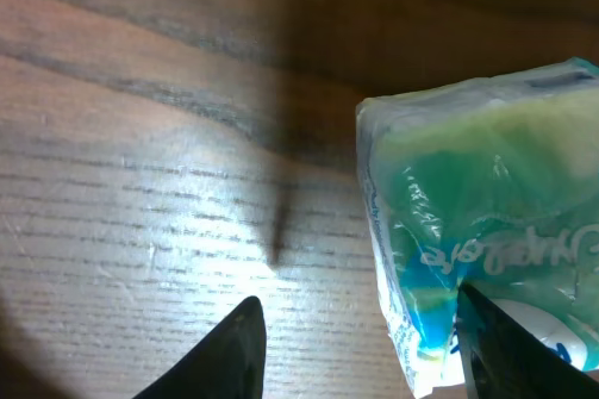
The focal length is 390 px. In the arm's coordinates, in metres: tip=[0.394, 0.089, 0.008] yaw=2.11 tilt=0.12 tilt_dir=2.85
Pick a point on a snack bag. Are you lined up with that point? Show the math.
Snack bag: pixel (499, 156)
Going straight down, the gripper lands at: (343, 281)
Error right in the picture ≈ 0.029 m
Error up in the picture ≈ 0.044 m
Picture right, in the arm's axes = (cos(yaw), sin(yaw)) = (cos(2.11), sin(2.11)) = (-0.513, 0.858)
Picture up, in the arm's axes = (-sin(yaw), cos(yaw)) = (-0.858, -0.513)
Move = error right * picture right + error up * picture up = 0.029 * (-0.513, 0.858) + 0.044 * (-0.858, -0.513) = (-0.053, 0.002) m
New position = tip + move = (0.394, 0.089) + (-0.053, 0.002) = (0.341, 0.091) m
Length of the move = sqrt((-0.053)^2 + 0.002^2) = 0.053 m
Lined up (within 0.02 m)? 0.053 >= 0.02, so no
